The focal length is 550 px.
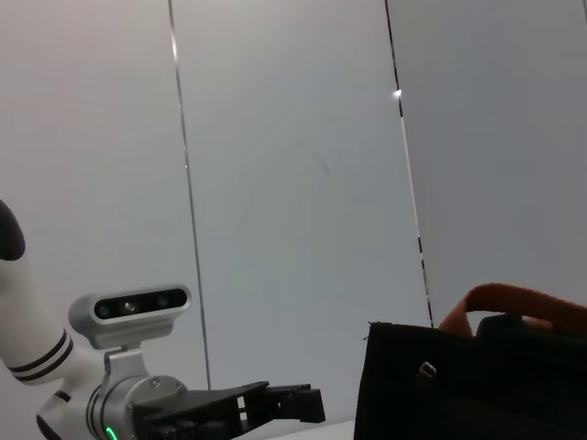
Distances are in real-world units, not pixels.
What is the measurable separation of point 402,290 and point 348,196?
0.680ft

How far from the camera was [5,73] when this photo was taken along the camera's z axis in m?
0.876

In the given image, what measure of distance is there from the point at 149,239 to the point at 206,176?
0.145 m

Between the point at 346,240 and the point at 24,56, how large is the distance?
2.033ft

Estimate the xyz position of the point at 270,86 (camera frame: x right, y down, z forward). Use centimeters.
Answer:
(-5.4, -24.5, 101.0)

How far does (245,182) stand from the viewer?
3.223ft

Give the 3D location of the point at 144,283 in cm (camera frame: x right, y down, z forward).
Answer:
(-25.5, 10.3, 91.5)

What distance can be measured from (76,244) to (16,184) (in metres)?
0.127

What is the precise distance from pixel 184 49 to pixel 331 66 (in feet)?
0.890

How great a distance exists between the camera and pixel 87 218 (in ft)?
2.941

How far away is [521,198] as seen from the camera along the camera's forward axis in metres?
0.835

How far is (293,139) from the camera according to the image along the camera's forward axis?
1017 mm

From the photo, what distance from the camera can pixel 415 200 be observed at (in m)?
1.088

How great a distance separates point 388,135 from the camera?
1077mm

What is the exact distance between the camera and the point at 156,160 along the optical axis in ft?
3.078

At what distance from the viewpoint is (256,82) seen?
100.2cm

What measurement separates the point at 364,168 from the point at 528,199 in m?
0.324

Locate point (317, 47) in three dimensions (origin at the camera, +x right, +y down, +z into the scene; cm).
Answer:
(3.4, -32.6, 104.3)
